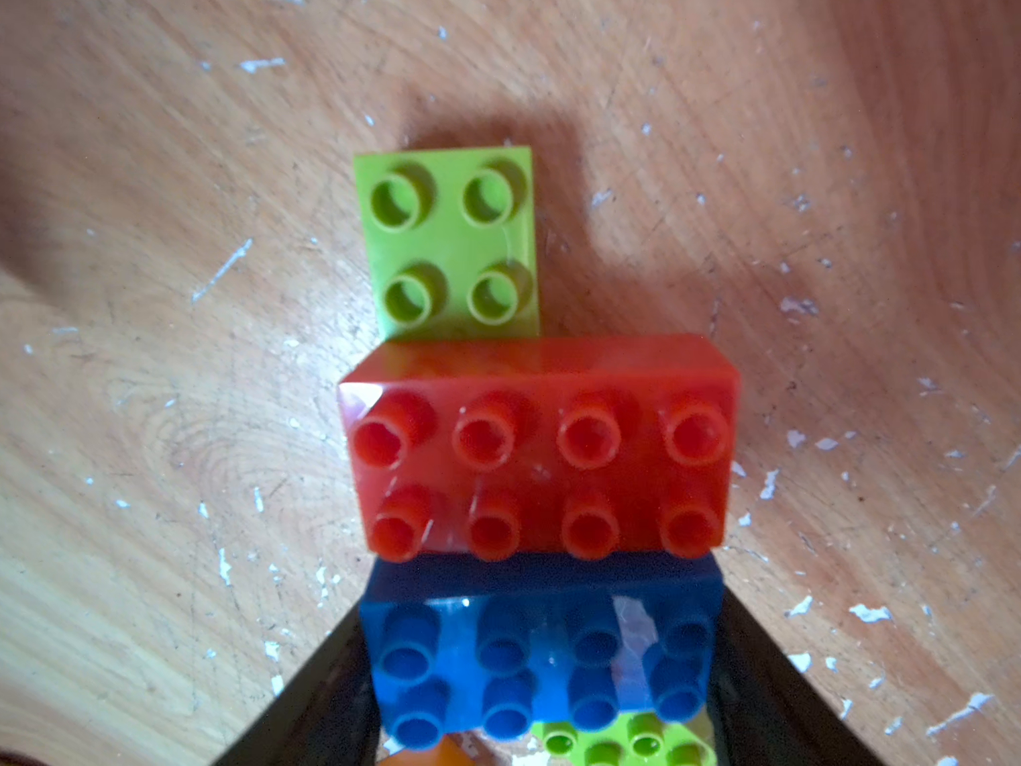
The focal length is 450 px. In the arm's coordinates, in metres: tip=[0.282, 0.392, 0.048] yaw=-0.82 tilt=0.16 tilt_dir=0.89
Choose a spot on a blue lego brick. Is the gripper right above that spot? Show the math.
Blue lego brick: pixel (479, 672)
Where the gripper would land: (552, 611)
Gap right in the image ≈ -0.012 m
Gap up in the image ≈ 0.005 m, after correcting for the viewing angle (in raw pixels, the point is below the landing spot)
Image right, in the arm's axes = (cos(yaw), sin(yaw)) = (cos(-0.82), sin(-0.82)) = (0.682, -0.731)
Image up, in the arm's axes = (-sin(yaw), cos(yaw)) = (0.731, 0.682)
Move = gap right × image right + gap up × image up = -0.012 × (0.682, -0.731) + 0.005 × (0.731, 0.682) = (-0.005, 0.012) m
Target = tip + move = (0.282, 0.392) + (-0.005, 0.012) = (0.277, 0.404) m
Length of the move = √((-0.005)² + 0.012²) = 0.013 m
Lined up (within 0.02 m)? 0.013 < 0.02, so yes
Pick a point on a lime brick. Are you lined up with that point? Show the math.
Lime brick: pixel (449, 205)
Where the gripper would land: (552, 611)
Gap right in the image ≈ -0.019 m
Gap up in the image ≈ 0.076 m
Image right, in the arm's axes = (cos(yaw), sin(yaw)) = (cos(-0.82), sin(-0.82)) = (0.682, -0.731)
Image up, in the arm's axes = (-sin(yaw), cos(yaw)) = (0.731, 0.682)
Move = gap right × image right + gap up × image up = -0.019 × (0.682, -0.731) + 0.076 × (0.731, 0.682) = (0.043, 0.066) m
Target = tip + move = (0.282, 0.392) + (0.043, 0.066) = (0.325, 0.458) m
Length of the move = √(0.043² + 0.066²) = 0.079 m
Lined up (within 0.02 m)? 0.079 ≥ 0.02, so no
